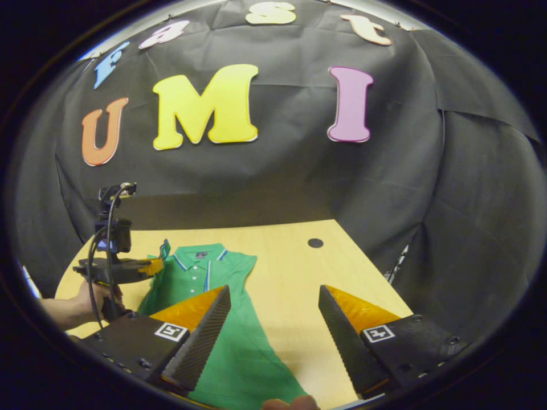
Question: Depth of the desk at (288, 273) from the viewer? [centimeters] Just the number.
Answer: 46.6

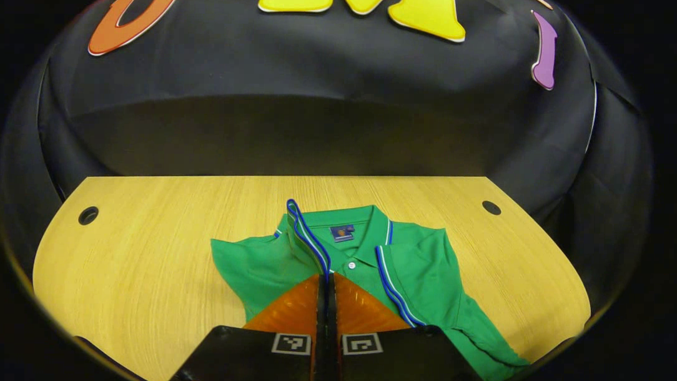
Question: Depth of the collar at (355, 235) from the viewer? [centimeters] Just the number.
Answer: 24.5

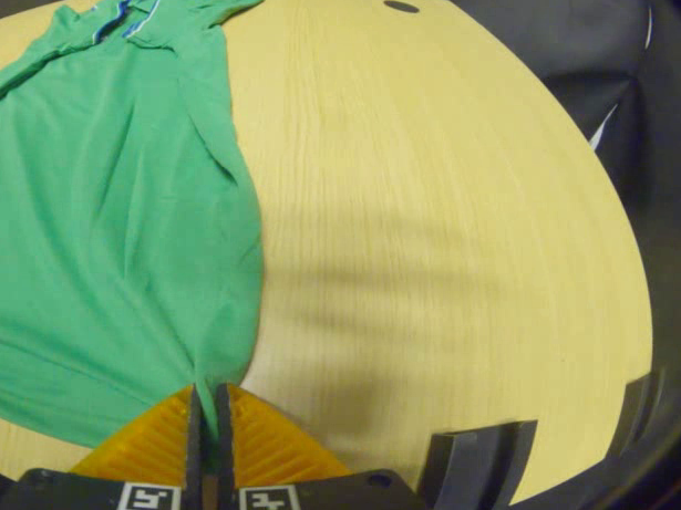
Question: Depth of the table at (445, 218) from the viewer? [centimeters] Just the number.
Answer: 20.6

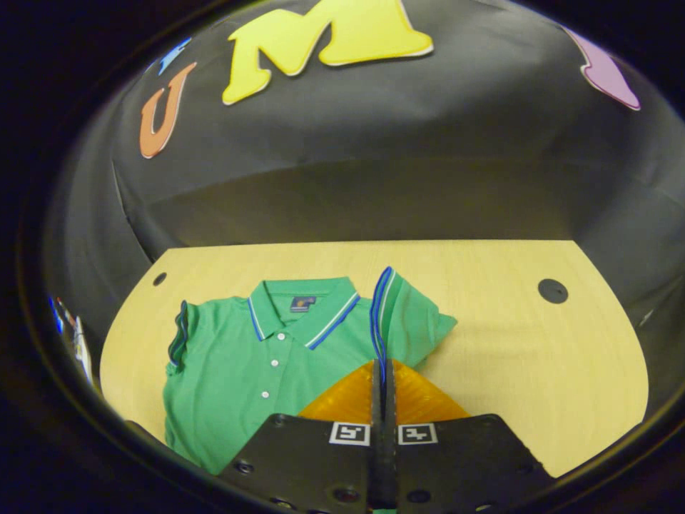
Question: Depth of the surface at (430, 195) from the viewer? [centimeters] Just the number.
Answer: 30.8

